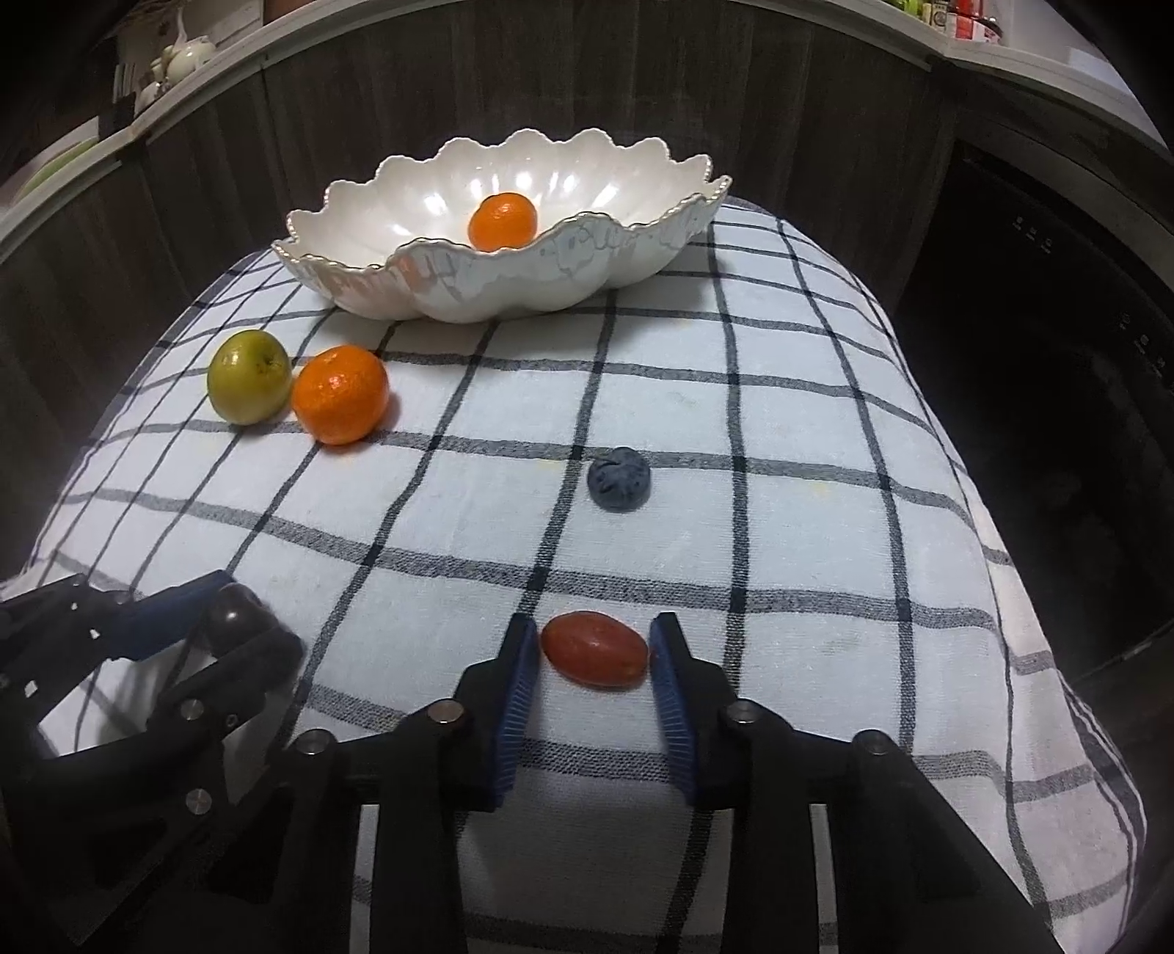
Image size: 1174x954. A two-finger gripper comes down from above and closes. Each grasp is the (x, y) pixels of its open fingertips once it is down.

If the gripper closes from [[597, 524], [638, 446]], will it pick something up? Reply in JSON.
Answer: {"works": true}

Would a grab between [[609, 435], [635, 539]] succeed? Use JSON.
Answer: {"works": true}

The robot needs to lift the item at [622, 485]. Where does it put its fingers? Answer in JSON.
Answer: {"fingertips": [[559, 479], [679, 486]]}

